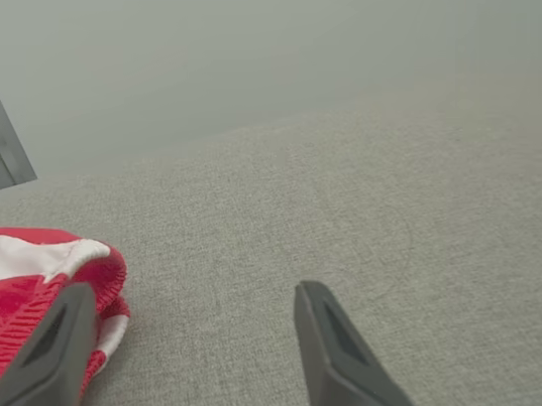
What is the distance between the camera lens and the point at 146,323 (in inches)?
8.22

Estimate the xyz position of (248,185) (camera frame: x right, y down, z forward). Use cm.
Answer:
(-1.5, -1.0, 30.7)

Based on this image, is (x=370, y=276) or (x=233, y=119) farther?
(x=233, y=119)

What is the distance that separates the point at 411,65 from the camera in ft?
2.28

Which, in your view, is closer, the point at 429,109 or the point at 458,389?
the point at 458,389

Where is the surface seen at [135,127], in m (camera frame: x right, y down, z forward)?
(-0.184, -0.104, 0.667)

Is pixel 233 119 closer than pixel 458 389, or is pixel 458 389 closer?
pixel 458 389

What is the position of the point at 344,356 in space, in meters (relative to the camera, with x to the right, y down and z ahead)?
(0.013, 0.027, 0.089)

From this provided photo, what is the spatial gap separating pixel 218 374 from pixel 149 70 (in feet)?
1.74

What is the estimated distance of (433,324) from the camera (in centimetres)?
19.4

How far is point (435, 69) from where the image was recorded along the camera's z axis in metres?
0.70

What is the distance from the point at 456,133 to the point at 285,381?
8.55 inches

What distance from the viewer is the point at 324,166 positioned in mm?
318

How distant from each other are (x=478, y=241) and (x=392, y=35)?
0.49 m

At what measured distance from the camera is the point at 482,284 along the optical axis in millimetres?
210

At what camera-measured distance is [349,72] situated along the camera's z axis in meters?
0.68

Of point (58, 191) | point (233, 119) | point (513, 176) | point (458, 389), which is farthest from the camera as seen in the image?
point (233, 119)

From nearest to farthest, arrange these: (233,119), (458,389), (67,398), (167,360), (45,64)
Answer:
(67,398)
(458,389)
(167,360)
(45,64)
(233,119)

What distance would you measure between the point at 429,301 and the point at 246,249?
0.286 feet

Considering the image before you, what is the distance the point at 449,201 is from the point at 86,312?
8.39 inches

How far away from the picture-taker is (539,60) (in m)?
0.72

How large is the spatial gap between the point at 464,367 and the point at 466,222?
0.09 meters

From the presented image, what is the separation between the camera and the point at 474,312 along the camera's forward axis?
0.20 metres
